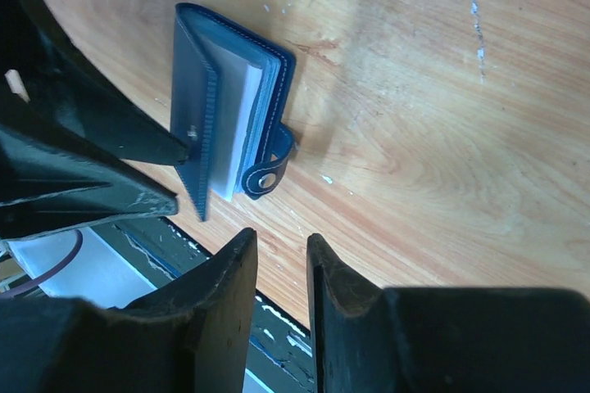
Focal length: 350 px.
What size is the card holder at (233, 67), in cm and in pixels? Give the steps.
Physical span ~ 10.4 cm
Edges: (231, 199), (234, 23)
Span in pixels = sqrt((234 - 231)**2 + (199 - 23)**2) = 176 px
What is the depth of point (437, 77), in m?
0.15
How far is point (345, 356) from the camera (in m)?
0.05
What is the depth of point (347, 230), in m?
0.21
